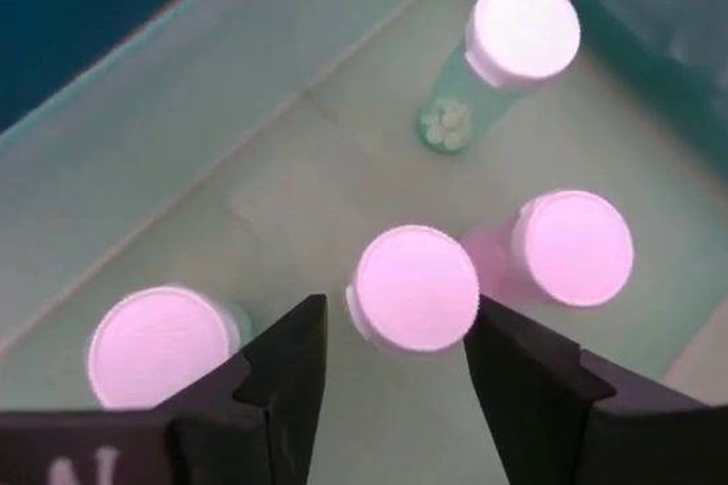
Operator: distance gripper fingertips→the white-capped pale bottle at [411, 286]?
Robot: about 2.7cm
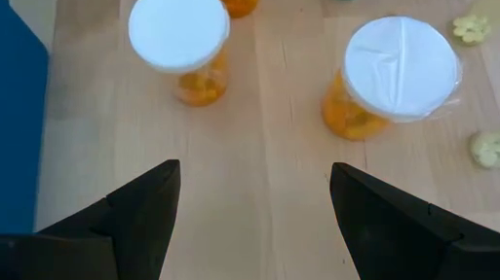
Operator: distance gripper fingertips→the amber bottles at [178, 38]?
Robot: about 7.6cm
